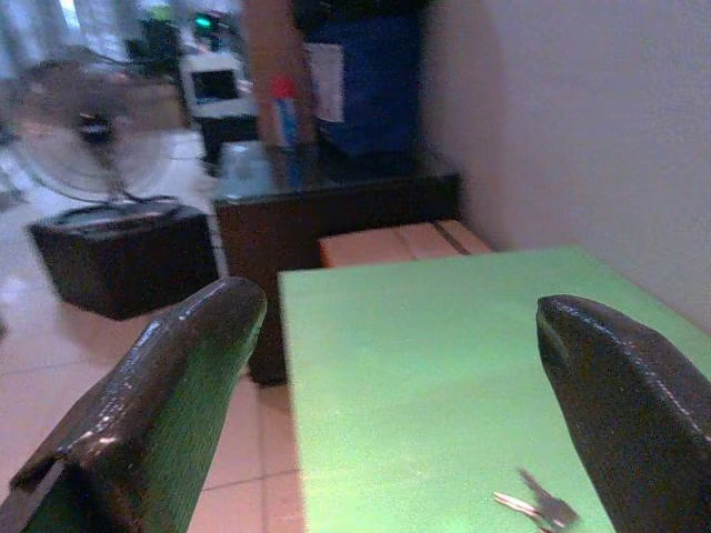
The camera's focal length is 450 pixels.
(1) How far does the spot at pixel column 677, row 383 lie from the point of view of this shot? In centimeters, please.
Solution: 6.6 cm.
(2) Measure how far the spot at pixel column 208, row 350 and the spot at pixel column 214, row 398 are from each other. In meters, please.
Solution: 0.010 m.
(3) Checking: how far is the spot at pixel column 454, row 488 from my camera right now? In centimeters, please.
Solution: 33.8 cm.
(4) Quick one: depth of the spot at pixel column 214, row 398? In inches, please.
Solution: 3.2 in.
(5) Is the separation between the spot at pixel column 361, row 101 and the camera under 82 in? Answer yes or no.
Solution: Yes.
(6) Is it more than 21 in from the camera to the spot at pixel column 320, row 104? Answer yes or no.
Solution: Yes.
